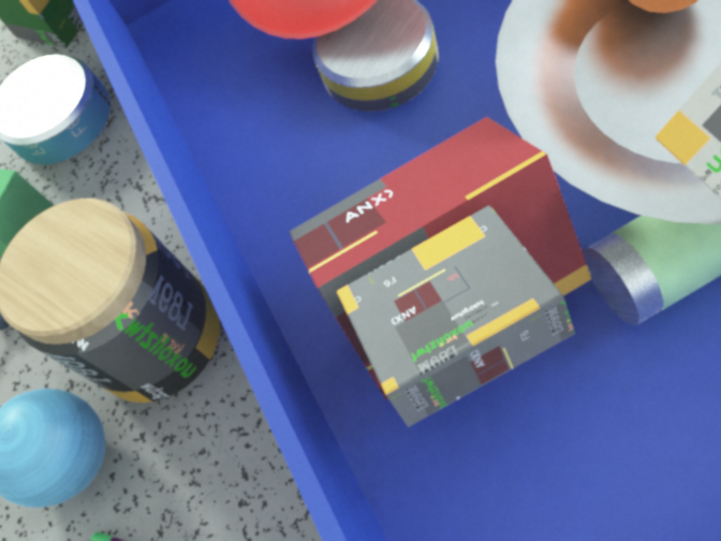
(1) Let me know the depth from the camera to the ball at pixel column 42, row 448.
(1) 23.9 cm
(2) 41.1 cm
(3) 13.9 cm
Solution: (2)
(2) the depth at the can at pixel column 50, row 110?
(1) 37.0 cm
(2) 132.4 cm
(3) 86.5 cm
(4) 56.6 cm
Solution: (4)
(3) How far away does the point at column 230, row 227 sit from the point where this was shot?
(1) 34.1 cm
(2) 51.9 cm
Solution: (2)
